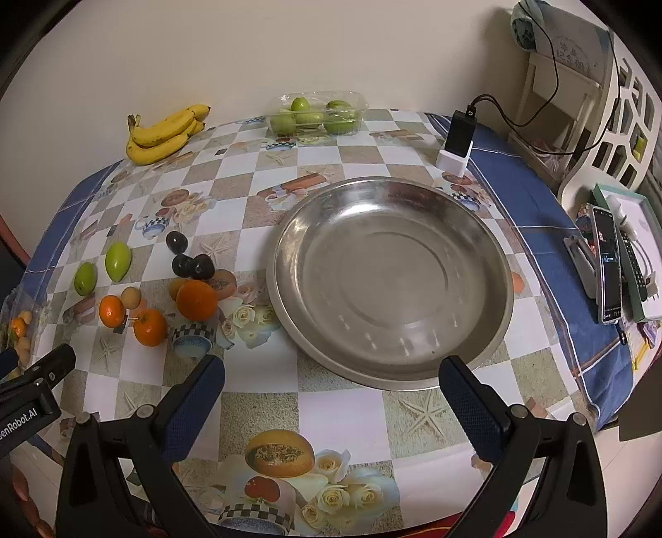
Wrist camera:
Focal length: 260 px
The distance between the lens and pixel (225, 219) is 30cm.
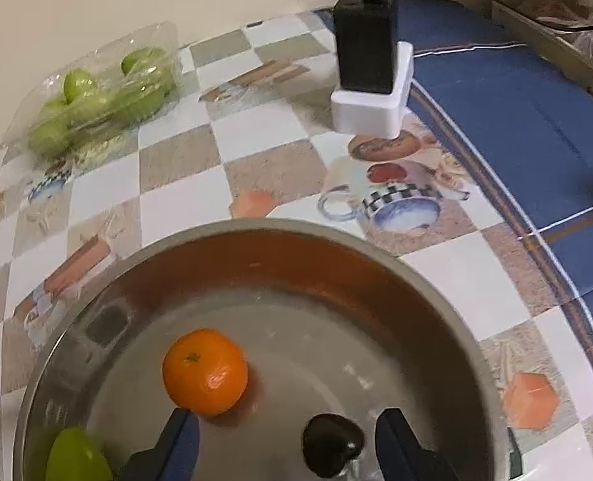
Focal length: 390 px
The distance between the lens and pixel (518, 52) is 35cm.
